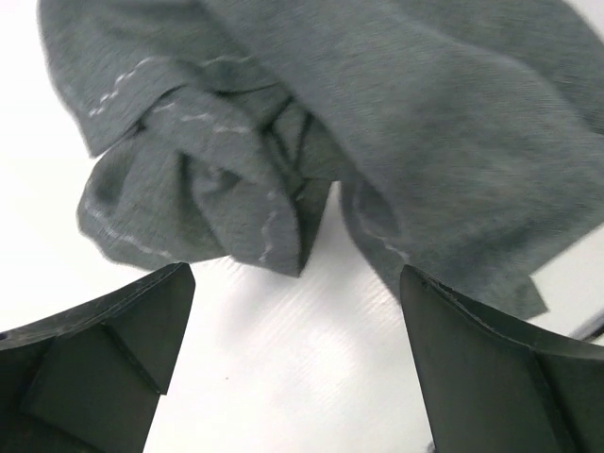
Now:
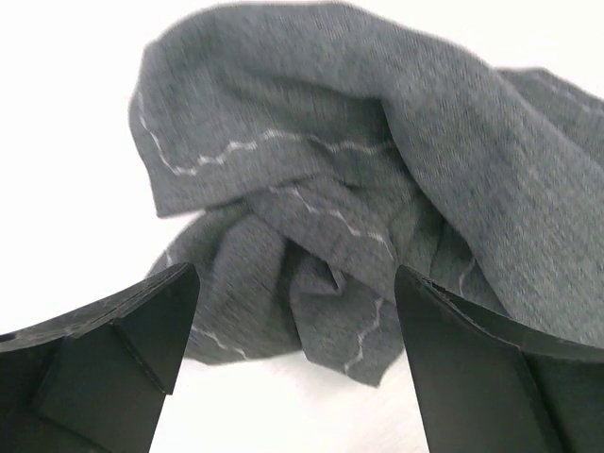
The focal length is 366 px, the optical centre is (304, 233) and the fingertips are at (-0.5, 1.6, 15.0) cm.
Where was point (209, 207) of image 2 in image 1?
[120, 137]
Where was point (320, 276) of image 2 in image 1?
[207, 176]
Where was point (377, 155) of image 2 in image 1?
[249, 63]
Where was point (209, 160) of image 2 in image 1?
[107, 97]
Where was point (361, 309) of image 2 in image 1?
[253, 201]
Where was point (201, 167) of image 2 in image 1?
[104, 104]
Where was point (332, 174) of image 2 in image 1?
[196, 83]
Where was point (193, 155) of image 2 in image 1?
[97, 95]
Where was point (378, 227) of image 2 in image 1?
[243, 121]
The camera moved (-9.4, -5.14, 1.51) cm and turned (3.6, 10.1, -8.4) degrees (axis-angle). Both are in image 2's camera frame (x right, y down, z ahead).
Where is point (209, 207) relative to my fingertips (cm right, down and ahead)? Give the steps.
Same point in image 1: (120, 137)
Lens distortion: small
Without the rotation = (120, 137) rotated by (-3.6, -10.1, 8.4) degrees = (52, 119)
Parallax in x = 52 - 209 = -157 px
Pixels from centre = 52 - 304 = -252 px
Depth = (focal length * move right - pixels from centre * move ahead) / parallax = (366 * (-9.4) - (-252) * 1.51) / (-157) = (-3440.4 - (-380.52)) / (-157) = -3059.88 / (-157) = 19.5 cm
Right of the camera = (x - centre x) * depth / focal length = (209 - 304) * 19.5 / 366 = -5.1 cm
Down from the camera = (y - centre y) * depth / focal length = (207 - 233) * 19.5 / 366 = -1.4 cm
From the fingertips = (right, down, depth) - fingertips = (-5.1, -1.4, 19.5) - (-0.5, 1.6, 15.0) = (-4.6, -3.0, 4.5) cm
Between the fingers? no
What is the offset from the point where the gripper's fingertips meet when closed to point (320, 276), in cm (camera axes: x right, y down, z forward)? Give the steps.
Same point in image 1: (207, 176)
Lens distortion: small
Without the rotation = (207, 176) rotated by (-3.6, -10.1, 8.4) degrees = (144, 177)
Parallax in x = 144 - 320 = -176 px
Pixels from centre = 144 - 304 = -160 px
Depth = (focal length * move right - pixels from centre * move ahead) / parallax = (366 * (-9.4) - (-160) * 1.51) / (-176) = (-3440.4 - (-241.6)) / (-176) = -3198.8 / (-176) = 18.2 cm
Right of the camera = (x - centre x) * depth / focal length = (320 - 304) * 18.2 / 366 = 0.8 cm
Down from the camera = (y - centre y) * depth / focal length = (276 - 233) * 18.2 / 366 = 2.1 cm
From the fingertips = (right, down, depth) - fingertips = (0.8, 2.1, 18.2) - (-0.5, 1.6, 15.0) = (1.3, 0.5, 3.2) cm
Between the fingers? no
